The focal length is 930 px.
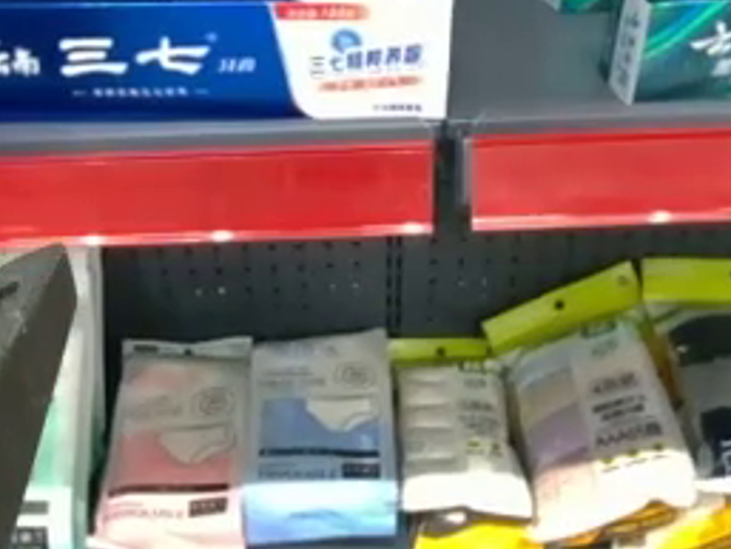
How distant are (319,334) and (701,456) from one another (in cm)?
35.0

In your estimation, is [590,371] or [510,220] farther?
[590,371]

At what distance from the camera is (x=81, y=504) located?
0.722m

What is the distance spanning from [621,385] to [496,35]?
0.421 metres

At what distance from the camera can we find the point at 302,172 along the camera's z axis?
0.404 metres

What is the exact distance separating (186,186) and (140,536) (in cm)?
40.6

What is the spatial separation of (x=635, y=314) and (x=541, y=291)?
3.39 inches

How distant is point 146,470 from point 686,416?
0.450 m

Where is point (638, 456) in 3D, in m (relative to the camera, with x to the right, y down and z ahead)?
(0.220, 0.146, 0.743)

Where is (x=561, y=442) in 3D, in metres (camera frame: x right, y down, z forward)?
(0.167, 0.143, 0.786)

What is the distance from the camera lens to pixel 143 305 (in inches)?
33.28

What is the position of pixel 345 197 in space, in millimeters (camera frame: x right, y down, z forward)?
(-8, -33, 409)

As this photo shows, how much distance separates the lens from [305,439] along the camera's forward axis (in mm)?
766

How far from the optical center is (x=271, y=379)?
0.795 metres

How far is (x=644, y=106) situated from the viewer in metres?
0.420

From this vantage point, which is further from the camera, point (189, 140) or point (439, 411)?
point (439, 411)

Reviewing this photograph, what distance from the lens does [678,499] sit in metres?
0.728

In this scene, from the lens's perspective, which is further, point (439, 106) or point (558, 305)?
point (558, 305)

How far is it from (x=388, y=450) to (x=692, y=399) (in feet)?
0.852

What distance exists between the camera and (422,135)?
1.335 ft

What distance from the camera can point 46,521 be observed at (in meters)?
0.700
